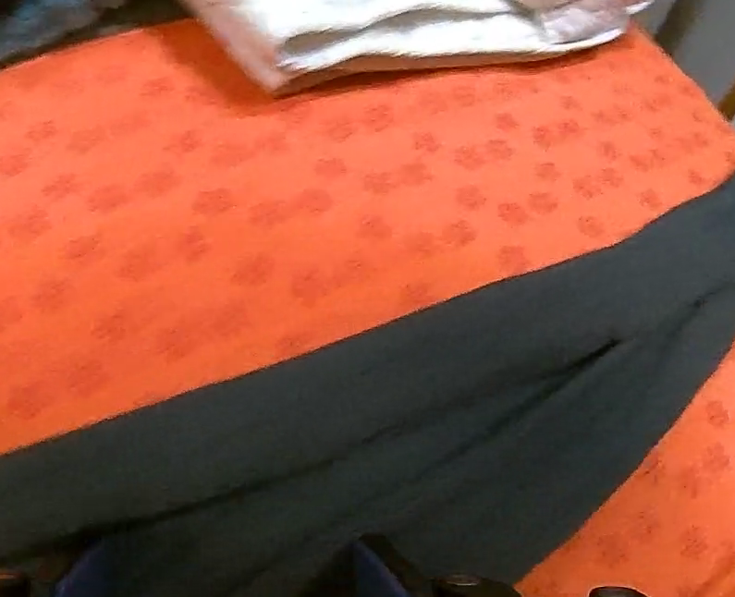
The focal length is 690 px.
Estimate the camera's range to the spot at column 99, row 105. Tell me briefly. I'd say 23.3 centimetres.
Estimate the camera's range to the spot at column 169, row 196. Tell me briefly. I'd say 21.6 centimetres.
Estimate the camera's range to the spot at column 40, row 176. Tell me briefly. I'd say 20.9 centimetres.
Estimate the camera's range to the spot at column 593, row 90. Tell me briefly. I'd say 32.2 centimetres.
Estimate the camera's range to the spot at column 203, row 376. Tell me briefly. I'd say 18.3 centimetres.
Estimate the camera's range to the spot at column 723, row 590. Tell me briefly. I'd say 19.1 centimetres.
What distance is the spot at column 139, row 410 from the camera at? Tell me briefly. I'd say 16.7 centimetres.
